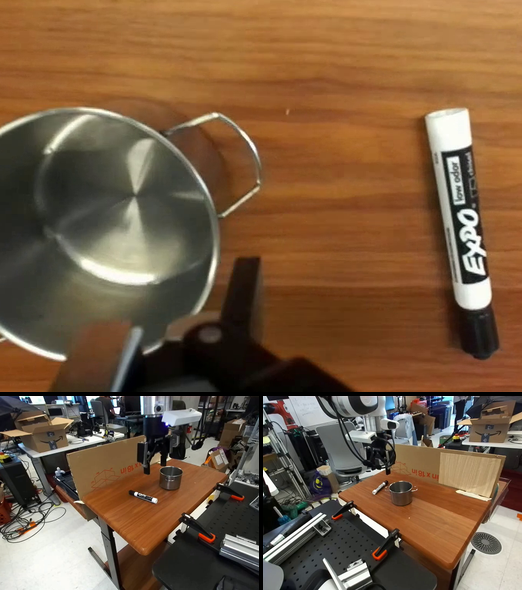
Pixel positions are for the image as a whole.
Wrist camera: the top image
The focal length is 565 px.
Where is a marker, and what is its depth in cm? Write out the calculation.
Location: (462, 231)
Opposite edges: (444, 236), (483, 232)
Size in pixels = sqrt((483 - 444)^2 + (236 - 232)^2) = 39 px
Actual size: about 1.8 cm
Distance from the camera = focal length * actual size / size in pixels = 565 * 1.8 / 39 = 26.1 cm
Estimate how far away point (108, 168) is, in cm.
26.5
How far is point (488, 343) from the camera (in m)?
0.280
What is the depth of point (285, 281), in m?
0.284
